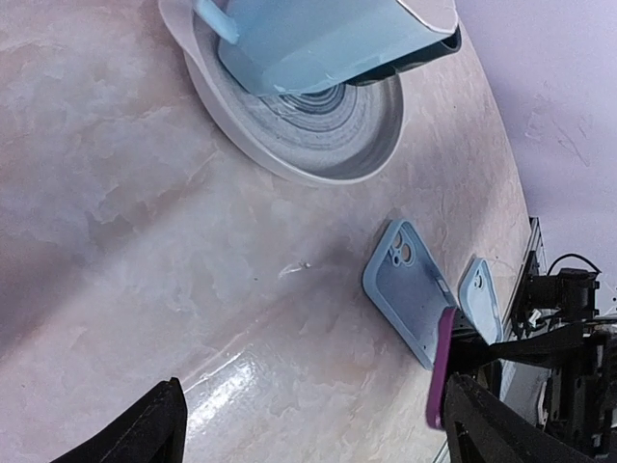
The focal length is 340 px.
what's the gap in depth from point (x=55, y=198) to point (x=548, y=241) about 56.2 centimeters
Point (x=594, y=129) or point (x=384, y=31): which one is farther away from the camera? point (x=594, y=129)
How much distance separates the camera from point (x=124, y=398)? about 13.5 centimeters
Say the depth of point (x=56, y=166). about 12.4 centimeters
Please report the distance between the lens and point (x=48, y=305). about 11.8 centimeters
